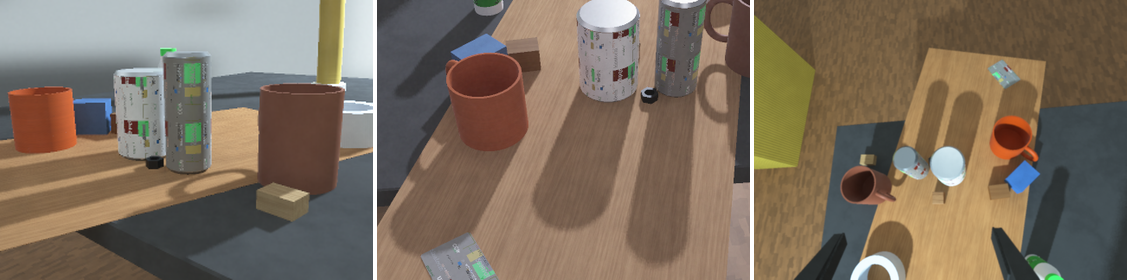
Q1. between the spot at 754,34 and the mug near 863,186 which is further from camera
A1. The spot at 754,34, I'd say.

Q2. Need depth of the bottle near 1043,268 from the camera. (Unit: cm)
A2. Roughly 36.6 centimeters from the viewpoint.

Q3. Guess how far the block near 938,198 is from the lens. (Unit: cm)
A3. Estimated at 49.5 centimeters.

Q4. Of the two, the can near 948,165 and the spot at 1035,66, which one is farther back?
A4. I'd go with the spot at 1035,66.

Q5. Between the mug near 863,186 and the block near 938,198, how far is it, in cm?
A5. I get 20.7 centimeters.

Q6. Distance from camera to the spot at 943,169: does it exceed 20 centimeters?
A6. yes

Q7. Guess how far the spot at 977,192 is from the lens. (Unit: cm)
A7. It's roughly 51.4 centimeters from the lens.

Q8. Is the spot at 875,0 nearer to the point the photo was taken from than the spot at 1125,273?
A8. no

